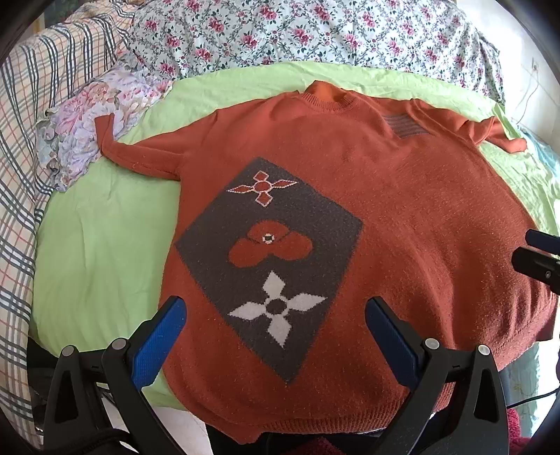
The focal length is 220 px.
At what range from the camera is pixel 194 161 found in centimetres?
26.5

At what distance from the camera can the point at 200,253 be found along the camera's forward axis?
0.612 feet

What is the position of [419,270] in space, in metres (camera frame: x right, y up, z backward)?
(0.125, -0.030, -0.157)

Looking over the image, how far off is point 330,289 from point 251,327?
67 millimetres

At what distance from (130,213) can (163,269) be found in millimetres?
119

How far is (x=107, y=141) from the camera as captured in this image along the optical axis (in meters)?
0.367

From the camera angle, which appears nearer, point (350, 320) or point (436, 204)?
point (350, 320)

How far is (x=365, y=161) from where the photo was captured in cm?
26.0

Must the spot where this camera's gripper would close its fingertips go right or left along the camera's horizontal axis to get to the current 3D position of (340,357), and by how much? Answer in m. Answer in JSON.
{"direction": "right", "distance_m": 0.047}

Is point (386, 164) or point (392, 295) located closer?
point (392, 295)

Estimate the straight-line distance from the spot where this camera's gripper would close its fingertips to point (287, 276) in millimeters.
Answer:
41

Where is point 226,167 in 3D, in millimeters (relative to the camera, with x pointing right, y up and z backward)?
(-62, 86, -257)

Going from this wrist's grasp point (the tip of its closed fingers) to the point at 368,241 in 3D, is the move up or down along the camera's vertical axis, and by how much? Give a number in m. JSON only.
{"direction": "up", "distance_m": 0.030}

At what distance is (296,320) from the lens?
0.494 ft

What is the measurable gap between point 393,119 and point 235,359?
1.510ft

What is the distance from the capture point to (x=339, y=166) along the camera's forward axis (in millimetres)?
254

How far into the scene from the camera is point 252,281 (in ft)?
0.558

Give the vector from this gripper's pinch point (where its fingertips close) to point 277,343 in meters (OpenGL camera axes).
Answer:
(0.002, -0.043, -0.012)

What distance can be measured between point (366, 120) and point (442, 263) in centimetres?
28.9

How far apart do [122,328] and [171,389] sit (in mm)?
78

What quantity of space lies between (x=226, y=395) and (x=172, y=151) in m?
0.323

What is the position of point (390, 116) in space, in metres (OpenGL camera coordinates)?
(0.233, 0.241, -0.344)

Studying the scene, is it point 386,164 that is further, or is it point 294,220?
point 386,164

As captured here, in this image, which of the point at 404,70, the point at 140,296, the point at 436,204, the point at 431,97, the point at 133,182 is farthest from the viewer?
the point at 404,70

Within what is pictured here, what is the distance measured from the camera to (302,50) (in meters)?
0.438

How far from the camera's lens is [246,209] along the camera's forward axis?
0.215 metres

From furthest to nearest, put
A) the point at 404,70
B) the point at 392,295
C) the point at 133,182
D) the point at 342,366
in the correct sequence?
the point at 404,70
the point at 133,182
the point at 392,295
the point at 342,366
